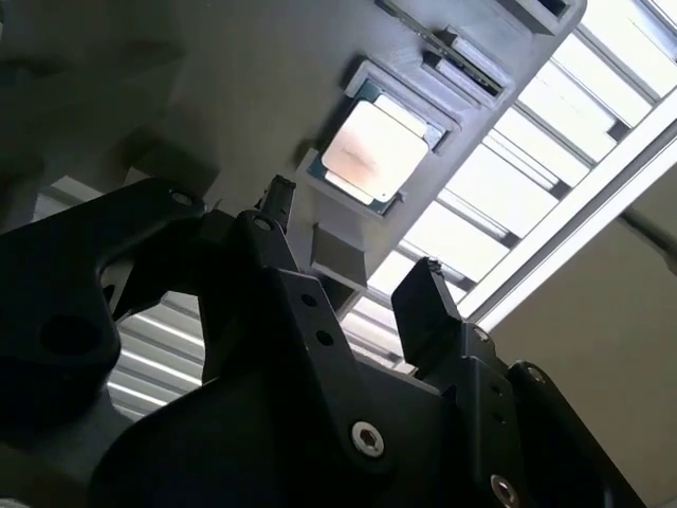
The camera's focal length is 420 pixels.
How far into the scene is pixel (567,181), counting from the camera?
=> Approx. 23.6 cm
What distance is pixel (574,159) from the camera at?
=> Approx. 22.9 cm
Tell me how far into the scene pixel (420,161) sits, measured from the camera.
=> Approx. 21.8 cm
In this picture, how far from the camera is pixel (249,396)?
=> Approx. 7.1 cm
30 cm: is pixel (445,241) farther than that from the camera?
=> Nope
